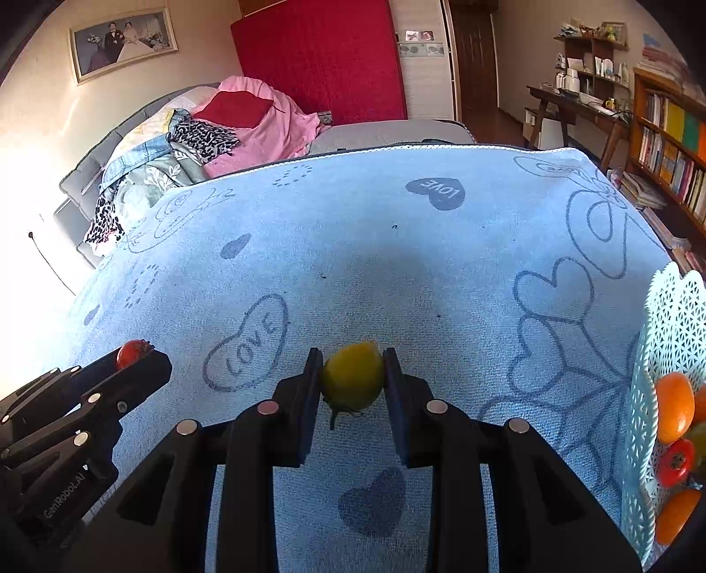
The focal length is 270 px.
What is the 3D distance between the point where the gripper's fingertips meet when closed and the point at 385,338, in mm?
37

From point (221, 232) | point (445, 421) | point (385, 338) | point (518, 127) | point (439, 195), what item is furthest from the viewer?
point (518, 127)

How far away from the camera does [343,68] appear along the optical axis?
2.089 metres

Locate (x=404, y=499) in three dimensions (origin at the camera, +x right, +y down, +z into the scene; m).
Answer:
(0.026, 0.097, 0.096)

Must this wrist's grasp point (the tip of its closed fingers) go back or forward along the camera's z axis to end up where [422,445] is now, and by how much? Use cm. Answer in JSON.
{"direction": "back", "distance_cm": 6.3}

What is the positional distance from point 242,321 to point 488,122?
13.746 feet

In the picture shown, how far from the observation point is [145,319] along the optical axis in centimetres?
20.6

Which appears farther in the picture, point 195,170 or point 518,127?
point 518,127

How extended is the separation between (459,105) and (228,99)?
98.02 inches

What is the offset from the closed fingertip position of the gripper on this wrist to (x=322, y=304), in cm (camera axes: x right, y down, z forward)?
(-2.0, -2.6, 5.7)

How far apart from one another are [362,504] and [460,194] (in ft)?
0.889

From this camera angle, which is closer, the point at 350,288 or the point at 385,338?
the point at 385,338

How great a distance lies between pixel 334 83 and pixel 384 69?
21.03 inches

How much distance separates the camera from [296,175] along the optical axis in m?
0.363

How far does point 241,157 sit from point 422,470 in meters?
1.289

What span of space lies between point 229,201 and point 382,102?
270.7 cm

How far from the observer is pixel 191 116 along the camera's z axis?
115.6 centimetres

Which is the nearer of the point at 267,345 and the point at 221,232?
the point at 267,345

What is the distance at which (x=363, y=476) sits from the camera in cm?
10.8

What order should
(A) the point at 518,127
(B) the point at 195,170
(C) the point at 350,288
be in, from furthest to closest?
(A) the point at 518,127
(B) the point at 195,170
(C) the point at 350,288

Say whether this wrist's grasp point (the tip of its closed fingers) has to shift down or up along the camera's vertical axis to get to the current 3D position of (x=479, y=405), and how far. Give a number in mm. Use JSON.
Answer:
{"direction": "down", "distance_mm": 24}

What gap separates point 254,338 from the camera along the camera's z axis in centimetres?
17.7

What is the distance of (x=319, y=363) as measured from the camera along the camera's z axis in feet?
0.373

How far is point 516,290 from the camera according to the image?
0.525 ft

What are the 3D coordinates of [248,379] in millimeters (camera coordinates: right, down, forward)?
(-64, 57, 156)

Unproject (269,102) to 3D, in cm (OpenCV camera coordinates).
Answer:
(-54.1, -126.3, 146.6)

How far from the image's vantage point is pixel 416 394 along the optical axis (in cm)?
8.9
